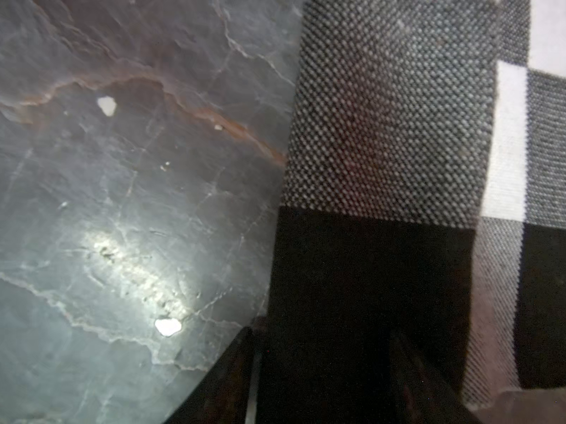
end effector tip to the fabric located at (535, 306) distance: 4 inches
